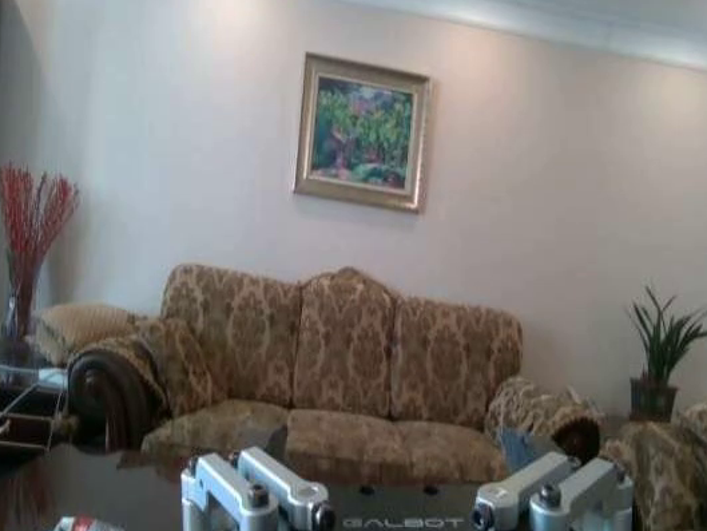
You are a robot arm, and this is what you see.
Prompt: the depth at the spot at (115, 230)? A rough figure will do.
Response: I'd say 278 cm.

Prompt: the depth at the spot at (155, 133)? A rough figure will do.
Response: I'd say 282 cm.

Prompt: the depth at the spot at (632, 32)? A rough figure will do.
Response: I'd say 302 cm.

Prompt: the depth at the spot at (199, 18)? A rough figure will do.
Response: I'd say 286 cm.

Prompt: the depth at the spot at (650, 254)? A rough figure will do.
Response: I'd say 298 cm.

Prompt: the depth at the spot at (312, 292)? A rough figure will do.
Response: I'd say 260 cm.

